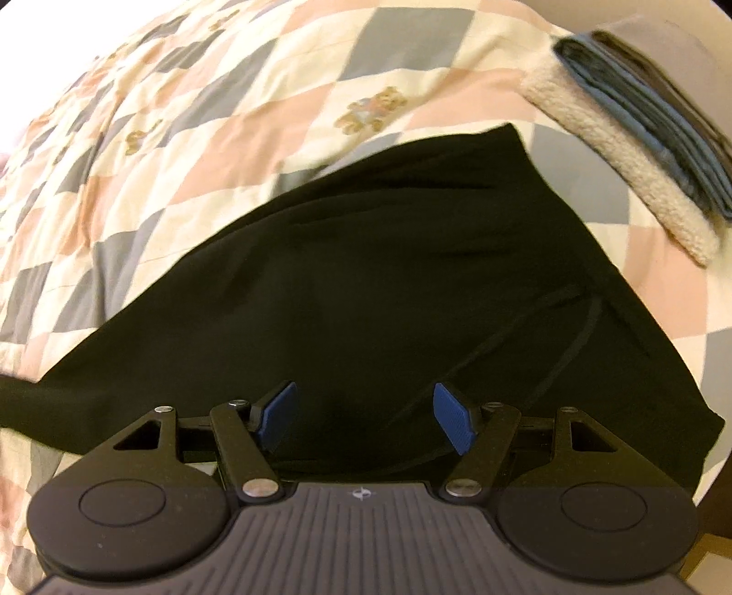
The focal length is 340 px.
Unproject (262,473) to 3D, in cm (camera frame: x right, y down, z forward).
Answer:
(-2.0, 3.3, 6.1)

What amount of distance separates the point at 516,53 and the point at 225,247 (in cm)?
42.4

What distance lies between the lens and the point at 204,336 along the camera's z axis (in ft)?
0.825

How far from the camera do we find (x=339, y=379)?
0.219 metres

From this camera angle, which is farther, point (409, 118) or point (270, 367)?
point (409, 118)

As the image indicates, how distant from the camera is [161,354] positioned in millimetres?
254

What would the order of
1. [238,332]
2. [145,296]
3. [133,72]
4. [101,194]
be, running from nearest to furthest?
[238,332] < [145,296] < [101,194] < [133,72]

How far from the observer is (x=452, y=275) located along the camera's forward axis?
238 mm

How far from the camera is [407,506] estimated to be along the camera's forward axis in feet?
0.172

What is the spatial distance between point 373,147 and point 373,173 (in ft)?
0.196

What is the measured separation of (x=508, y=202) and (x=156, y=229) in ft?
1.140

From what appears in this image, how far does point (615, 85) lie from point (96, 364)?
0.575 meters

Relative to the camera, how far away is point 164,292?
273 millimetres

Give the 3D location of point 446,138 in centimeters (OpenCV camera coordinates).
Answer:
(6.8, -13.9, 25.0)

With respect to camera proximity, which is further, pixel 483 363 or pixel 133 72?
pixel 133 72

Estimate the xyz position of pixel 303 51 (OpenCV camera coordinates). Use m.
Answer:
(-0.076, -0.323, 0.336)

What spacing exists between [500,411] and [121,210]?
455 millimetres

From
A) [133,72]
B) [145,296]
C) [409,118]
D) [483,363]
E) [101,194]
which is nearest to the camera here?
[483,363]

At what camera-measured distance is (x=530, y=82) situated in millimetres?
285

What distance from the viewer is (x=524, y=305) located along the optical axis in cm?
22.1

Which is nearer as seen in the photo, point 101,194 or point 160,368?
point 160,368

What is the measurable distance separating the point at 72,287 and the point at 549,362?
0.508 metres

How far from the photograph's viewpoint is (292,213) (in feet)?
0.874
